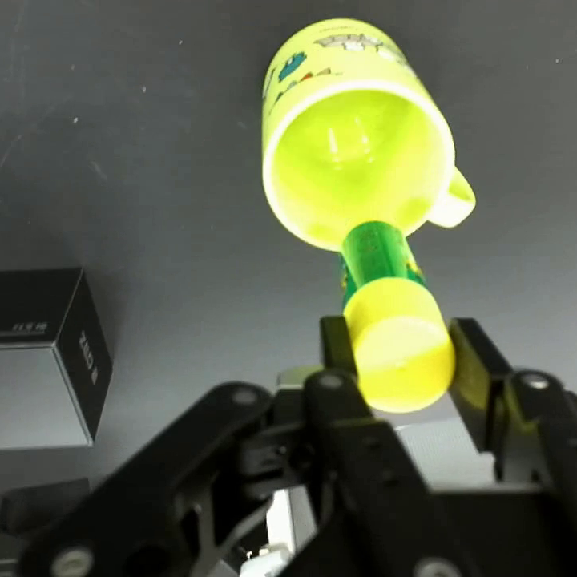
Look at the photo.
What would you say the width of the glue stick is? 0.026 m.
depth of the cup 0.255 m.
